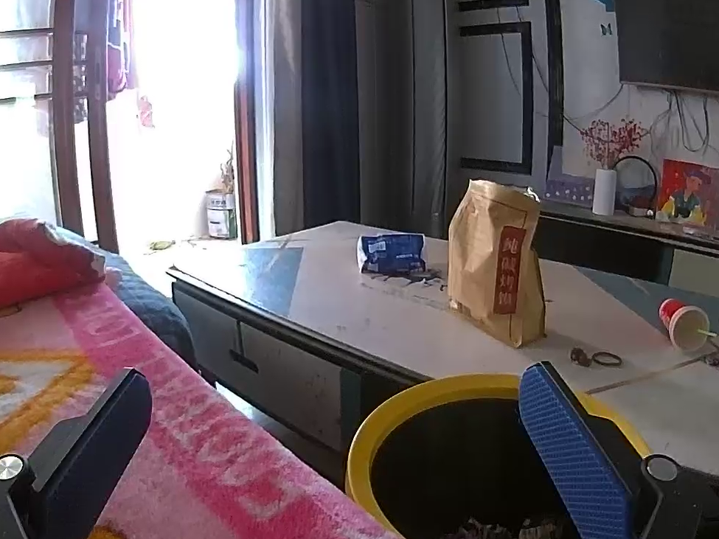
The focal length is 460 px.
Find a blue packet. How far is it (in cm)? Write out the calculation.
Location: (393, 252)
Endpoints: (359, 255), (422, 255)
Apparent size = 422 - 359 = 63 px
True size: about 15.2 cm
Distance from the camera = focal length * true size / apparent size = 460 * 15.2 / 63 = 111.0 cm
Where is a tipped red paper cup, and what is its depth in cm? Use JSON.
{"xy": [684, 321], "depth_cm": 60.7}
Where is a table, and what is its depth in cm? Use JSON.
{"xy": [684, 416], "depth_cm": 44.8}
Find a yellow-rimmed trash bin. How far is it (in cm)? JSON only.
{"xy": [404, 424], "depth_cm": 41.9}
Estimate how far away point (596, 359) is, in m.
0.626
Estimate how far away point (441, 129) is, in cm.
219.1
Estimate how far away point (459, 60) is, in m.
2.242
